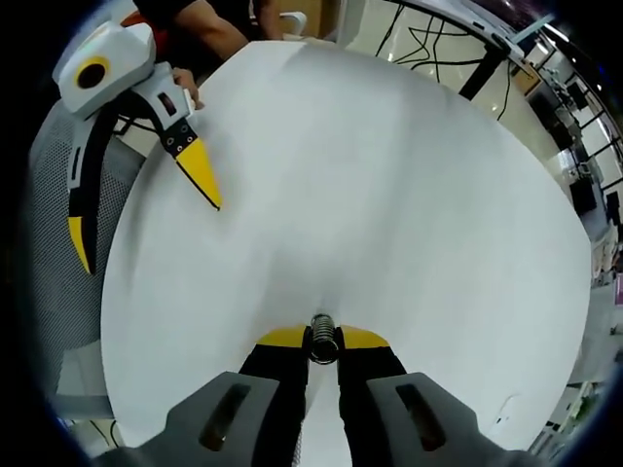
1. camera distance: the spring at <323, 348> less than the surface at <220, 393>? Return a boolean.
false
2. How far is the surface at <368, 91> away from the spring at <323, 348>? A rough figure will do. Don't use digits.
two hundred sixty-one millimetres
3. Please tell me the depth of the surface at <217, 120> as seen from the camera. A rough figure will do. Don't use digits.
one hundred eighty-one millimetres
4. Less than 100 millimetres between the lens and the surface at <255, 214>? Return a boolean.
false
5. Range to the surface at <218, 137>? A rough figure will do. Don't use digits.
one hundred seventy-six millimetres
